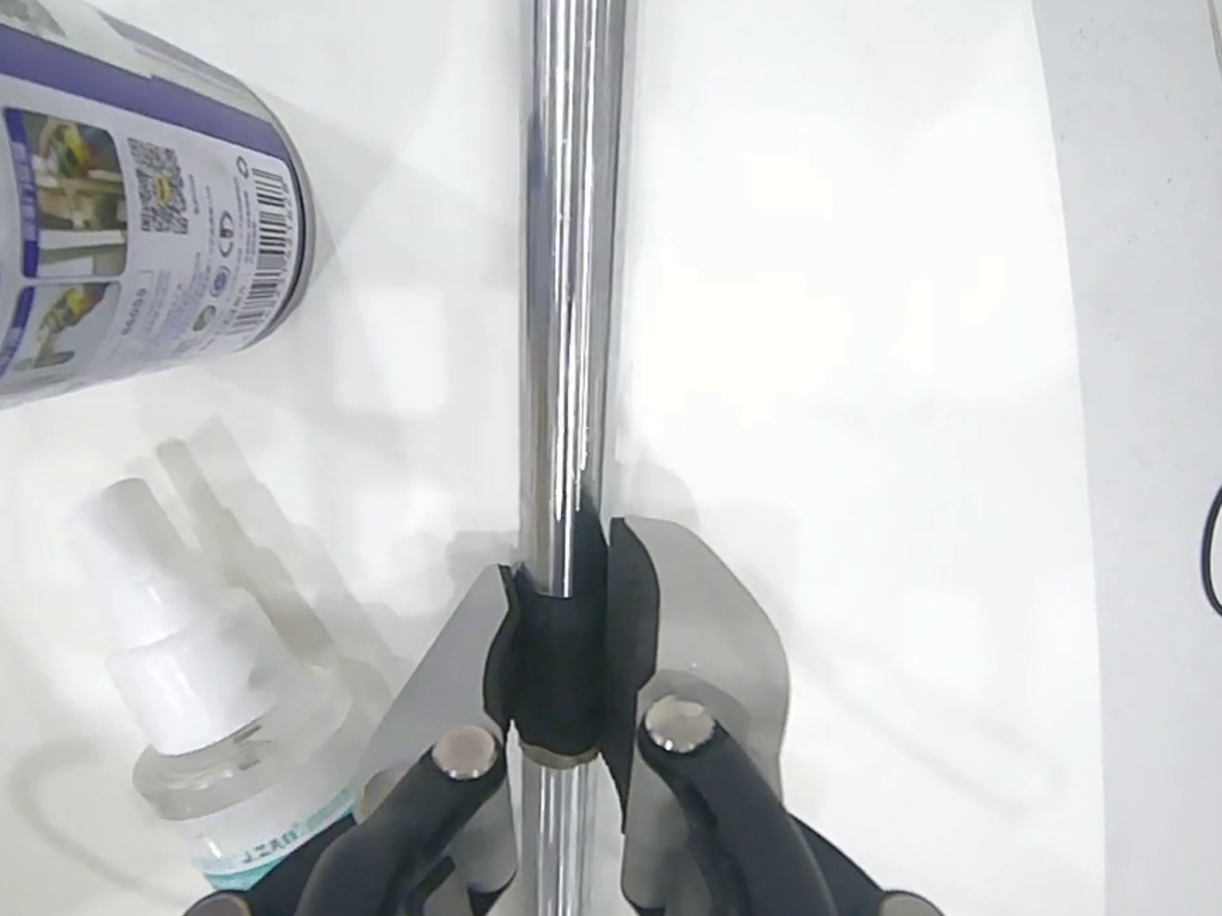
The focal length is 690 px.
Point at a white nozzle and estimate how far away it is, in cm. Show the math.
Position in the image: (200, 661)
Edge pixels: (96, 494), (240, 728)
Size in pixels = sqrt((240 - 96)^2 + (728 - 494)^2) = 275 px
Real size: about 4.7 cm
Distance = focal length * real size / size in pixels = 690 * 4.7 / 275 = 11.8 cm
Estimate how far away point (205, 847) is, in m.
0.11
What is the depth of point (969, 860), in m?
0.16
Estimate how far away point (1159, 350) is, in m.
0.62
